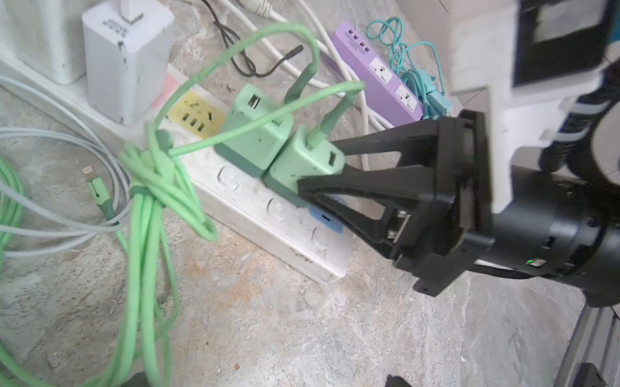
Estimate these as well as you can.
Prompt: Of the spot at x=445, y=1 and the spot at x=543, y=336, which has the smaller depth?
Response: The spot at x=543, y=336.

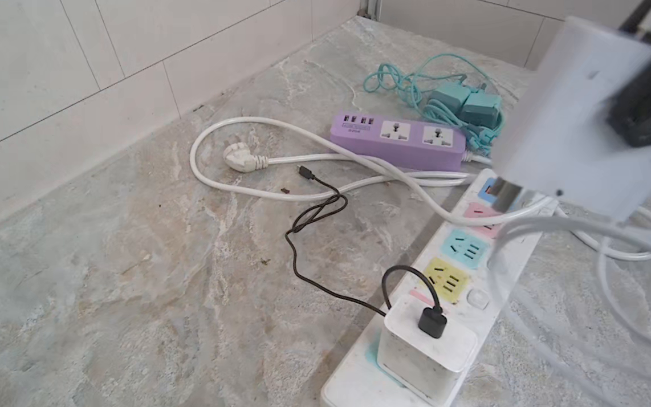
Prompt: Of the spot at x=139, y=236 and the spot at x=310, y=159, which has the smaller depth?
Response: The spot at x=139, y=236.

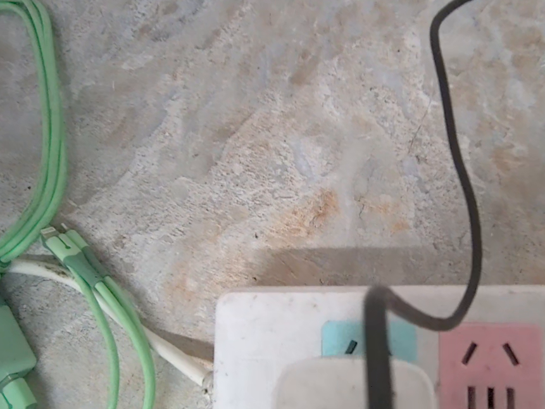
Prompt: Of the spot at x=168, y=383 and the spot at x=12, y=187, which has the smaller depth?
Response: The spot at x=168, y=383.

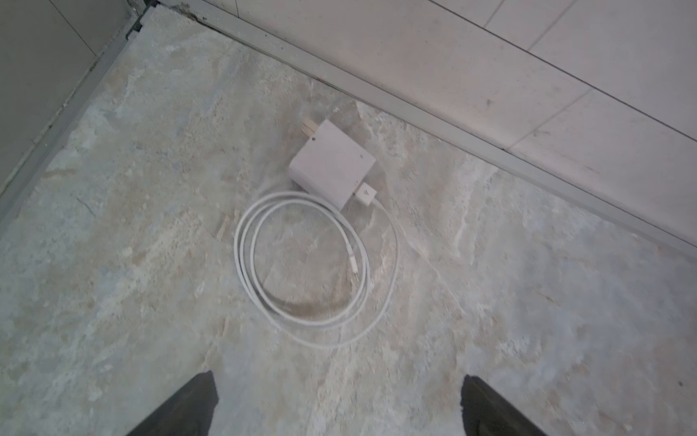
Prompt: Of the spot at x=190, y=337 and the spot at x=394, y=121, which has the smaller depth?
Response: The spot at x=190, y=337.

